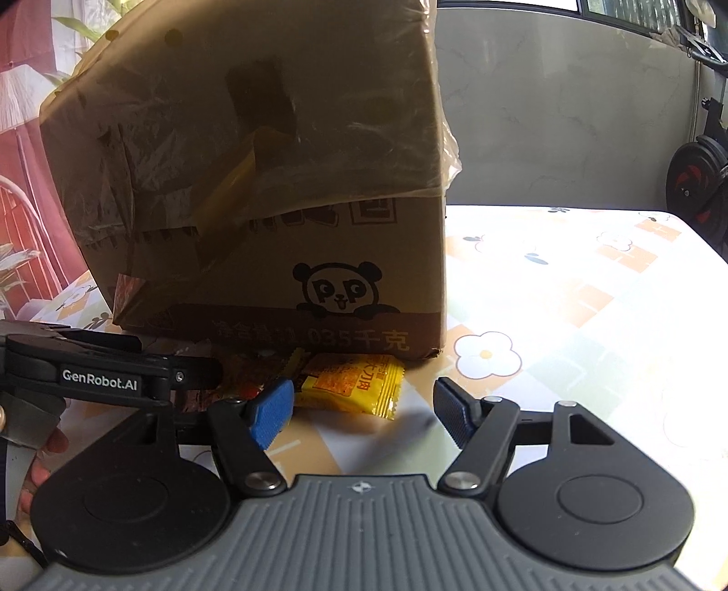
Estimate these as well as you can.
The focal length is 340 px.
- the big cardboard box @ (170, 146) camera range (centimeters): 14.1
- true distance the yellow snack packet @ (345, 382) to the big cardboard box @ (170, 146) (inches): 6.0
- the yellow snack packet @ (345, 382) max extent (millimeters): 55
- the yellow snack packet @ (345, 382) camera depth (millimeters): 171
